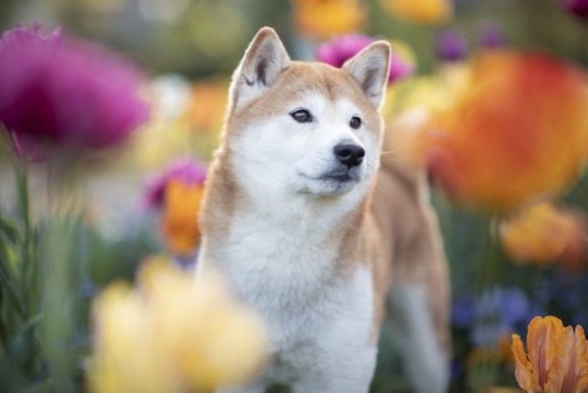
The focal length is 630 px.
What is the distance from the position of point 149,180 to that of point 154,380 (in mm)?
2225

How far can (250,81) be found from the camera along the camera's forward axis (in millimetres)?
2198

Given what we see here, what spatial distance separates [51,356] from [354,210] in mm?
1080

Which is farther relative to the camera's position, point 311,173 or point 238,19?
point 238,19

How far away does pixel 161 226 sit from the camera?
10.1ft

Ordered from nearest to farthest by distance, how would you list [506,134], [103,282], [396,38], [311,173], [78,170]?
[506,134] < [78,170] < [311,173] < [103,282] < [396,38]

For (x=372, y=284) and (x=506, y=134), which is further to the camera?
(x=372, y=284)

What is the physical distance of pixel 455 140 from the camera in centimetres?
132

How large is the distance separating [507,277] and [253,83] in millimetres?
2412

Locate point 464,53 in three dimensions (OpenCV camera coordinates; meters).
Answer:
(1.12, -0.93, 4.10)

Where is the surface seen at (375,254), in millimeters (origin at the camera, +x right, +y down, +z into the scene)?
(314, 223, 2425)

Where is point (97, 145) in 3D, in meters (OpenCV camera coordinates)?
(-0.41, -0.10, 1.30)

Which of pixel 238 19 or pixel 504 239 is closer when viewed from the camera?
pixel 504 239

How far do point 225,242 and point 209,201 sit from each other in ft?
0.58

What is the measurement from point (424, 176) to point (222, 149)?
4.37 ft

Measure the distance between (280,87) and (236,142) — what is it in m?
0.25

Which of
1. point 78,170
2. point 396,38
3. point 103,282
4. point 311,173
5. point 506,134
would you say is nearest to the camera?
point 506,134

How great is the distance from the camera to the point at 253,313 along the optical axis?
2061 mm

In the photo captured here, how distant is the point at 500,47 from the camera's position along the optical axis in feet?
13.7

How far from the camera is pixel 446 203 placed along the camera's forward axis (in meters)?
3.76

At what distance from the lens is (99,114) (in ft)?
4.19

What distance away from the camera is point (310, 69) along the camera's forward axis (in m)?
2.20

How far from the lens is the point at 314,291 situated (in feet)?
6.92
